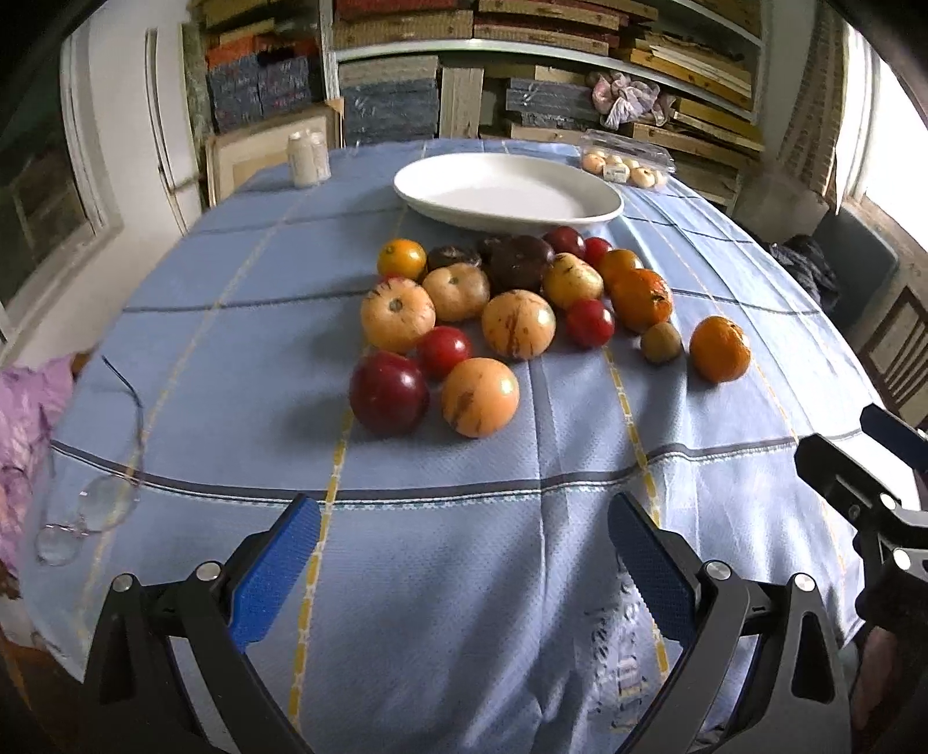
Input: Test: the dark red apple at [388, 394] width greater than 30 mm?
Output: Yep.
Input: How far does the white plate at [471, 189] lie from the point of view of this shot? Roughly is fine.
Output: Depth: 40 cm.
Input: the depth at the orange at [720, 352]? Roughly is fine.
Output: 19 cm or so.
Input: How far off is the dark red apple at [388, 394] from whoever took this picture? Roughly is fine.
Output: Estimated at 17 cm.
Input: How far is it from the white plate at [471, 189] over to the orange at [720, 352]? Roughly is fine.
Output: It's about 35 cm.
